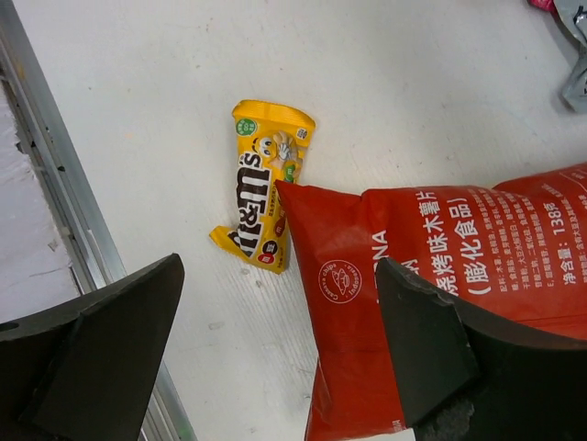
(1) From where this photo was taken, how far away is the yellow candy pack near (261, 184)? Roughly is fine.
Solution: 10 inches.
(2) Answer this for the image: the metal rail near (55, 184) closer to the camera than the red-orange crisp bag near (459, 276)?
Solution: no
(3) Need depth of the surface at (96, 216) from the camera. Roughly is fine.
Solution: Maybe 13 inches.
(4) If you measured from the camera, how much farther would the surface at (462, 161) be than the surface at (518, 416)? Roughly is fine.
Solution: Depth difference is 8 inches.
(5) Compute the depth of the surface at (446, 338) in camera coordinates. Roughly is fine.
Solution: 3 inches, roughly.
(6) At what distance from the camera does the surface at (172, 333) appear? Roughly is fine.
Solution: I'd say 12 inches.
(7) What is the distance between the metal rail near (55, 184) and the yellow candy pack near (261, 184), measured point to point? Roughly is fine.
Solution: About 8 inches apart.
